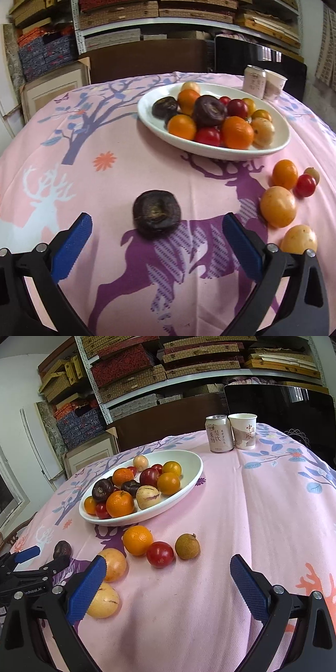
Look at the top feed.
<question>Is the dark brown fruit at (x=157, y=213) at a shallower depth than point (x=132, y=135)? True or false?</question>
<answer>true</answer>
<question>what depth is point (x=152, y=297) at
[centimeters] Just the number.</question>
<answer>9.1</answer>
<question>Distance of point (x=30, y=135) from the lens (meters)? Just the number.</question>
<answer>0.248</answer>
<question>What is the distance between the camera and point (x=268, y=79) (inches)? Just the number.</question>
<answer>12.8</answer>
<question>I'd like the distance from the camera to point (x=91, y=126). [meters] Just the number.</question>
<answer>0.260</answer>
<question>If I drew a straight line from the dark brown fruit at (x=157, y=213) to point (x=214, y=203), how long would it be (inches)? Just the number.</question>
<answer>2.5</answer>
